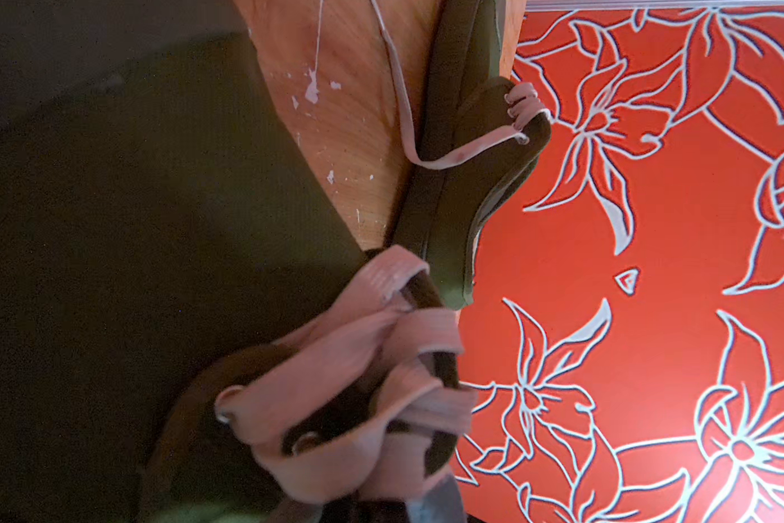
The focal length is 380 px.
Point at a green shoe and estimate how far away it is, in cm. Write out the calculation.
Pixel: (457, 190)
Edges: (423, 126), (539, 153)
Apparent size = sqrt((539 - 423)**2 + (153 - 126)**2) = 119 px
True size ~ 8.6 cm
Distance = focal length * true size / apparent size = 380 * 8.6 / 119 = 27.5 cm
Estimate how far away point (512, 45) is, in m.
0.603
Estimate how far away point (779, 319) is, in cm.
56.4
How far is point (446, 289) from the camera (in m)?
0.273
